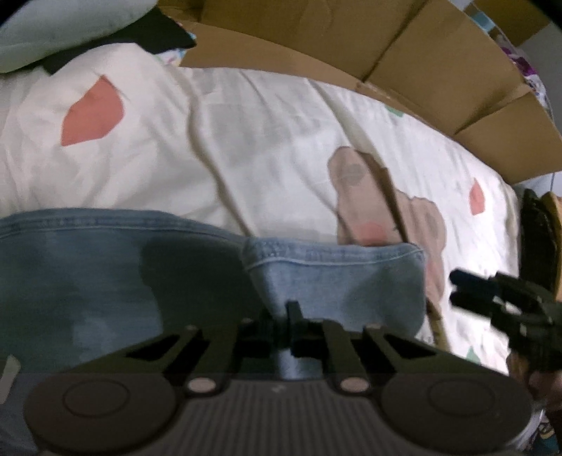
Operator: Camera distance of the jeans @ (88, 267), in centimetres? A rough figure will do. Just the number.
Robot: 16
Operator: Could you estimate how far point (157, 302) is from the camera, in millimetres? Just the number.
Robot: 177
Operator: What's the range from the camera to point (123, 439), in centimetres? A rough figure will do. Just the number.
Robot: 3
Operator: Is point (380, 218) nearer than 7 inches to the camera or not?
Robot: no
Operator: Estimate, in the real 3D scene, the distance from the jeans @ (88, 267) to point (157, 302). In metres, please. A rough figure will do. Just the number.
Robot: 0.06
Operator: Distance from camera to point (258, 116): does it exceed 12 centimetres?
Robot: yes
